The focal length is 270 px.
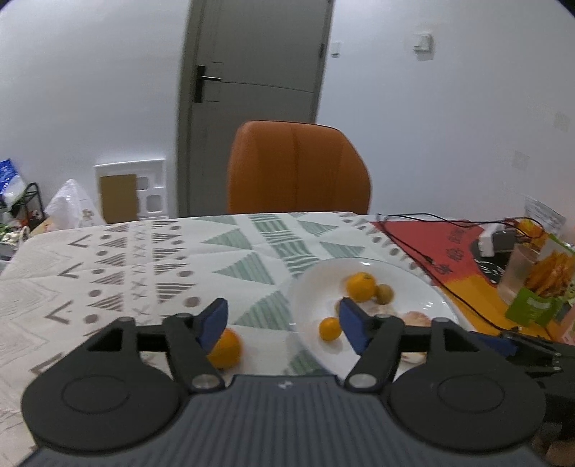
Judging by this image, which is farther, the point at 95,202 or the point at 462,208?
the point at 95,202

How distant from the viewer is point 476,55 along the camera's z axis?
565 mm

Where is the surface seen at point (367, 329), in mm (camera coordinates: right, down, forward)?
(35, 37, 103)

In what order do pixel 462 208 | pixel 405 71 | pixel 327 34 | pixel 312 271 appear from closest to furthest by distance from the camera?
pixel 312 271, pixel 462 208, pixel 405 71, pixel 327 34

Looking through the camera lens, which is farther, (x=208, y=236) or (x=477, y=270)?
(x=477, y=270)

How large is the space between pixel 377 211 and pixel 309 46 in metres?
1.143

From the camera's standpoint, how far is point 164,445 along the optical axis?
0.036 metres

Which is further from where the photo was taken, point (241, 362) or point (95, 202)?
point (95, 202)

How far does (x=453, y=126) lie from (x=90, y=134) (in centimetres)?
181.1

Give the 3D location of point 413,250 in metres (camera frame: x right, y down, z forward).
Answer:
(0.244, 0.019, 0.468)

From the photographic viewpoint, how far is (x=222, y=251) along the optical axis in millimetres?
383

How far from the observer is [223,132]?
149.3 centimetres

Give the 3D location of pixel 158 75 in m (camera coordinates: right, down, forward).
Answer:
(-0.714, -0.924, 1.172)

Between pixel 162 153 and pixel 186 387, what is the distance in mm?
1633

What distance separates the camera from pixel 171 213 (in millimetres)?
1609

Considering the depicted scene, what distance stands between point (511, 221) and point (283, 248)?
2.142ft

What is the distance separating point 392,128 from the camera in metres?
1.052

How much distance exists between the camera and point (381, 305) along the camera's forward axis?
0.320 meters

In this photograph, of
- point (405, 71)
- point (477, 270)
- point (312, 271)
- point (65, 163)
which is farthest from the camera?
point (65, 163)

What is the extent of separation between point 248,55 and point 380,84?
786 millimetres

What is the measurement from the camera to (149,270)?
0.319 m

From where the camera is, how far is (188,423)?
0.043m

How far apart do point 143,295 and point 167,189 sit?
1420mm
